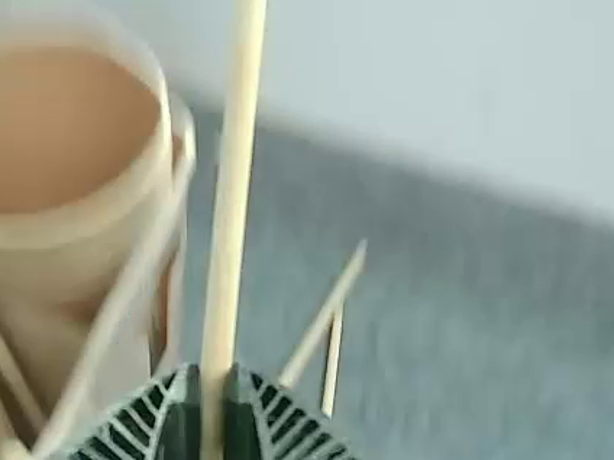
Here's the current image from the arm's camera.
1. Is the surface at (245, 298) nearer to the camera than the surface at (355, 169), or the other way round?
surface at (245, 298)
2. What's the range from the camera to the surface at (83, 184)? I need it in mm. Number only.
232
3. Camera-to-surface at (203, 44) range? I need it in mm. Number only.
458
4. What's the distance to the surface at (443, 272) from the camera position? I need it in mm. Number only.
425
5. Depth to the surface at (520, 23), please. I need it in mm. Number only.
398
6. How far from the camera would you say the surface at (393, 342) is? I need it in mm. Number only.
383
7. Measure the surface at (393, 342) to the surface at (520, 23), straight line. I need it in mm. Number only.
201
